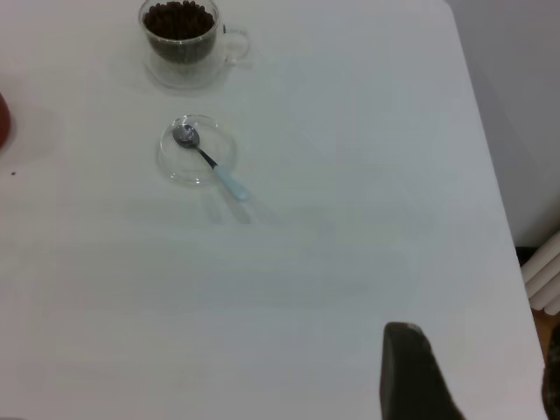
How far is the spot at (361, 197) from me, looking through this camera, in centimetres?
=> 55.4 cm
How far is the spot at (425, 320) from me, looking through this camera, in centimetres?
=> 48.9 cm
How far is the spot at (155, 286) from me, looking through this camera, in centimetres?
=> 48.9 cm
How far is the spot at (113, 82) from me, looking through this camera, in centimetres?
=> 61.2 cm
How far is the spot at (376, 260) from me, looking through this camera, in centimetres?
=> 51.7 cm
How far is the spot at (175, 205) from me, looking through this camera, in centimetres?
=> 53.5 cm
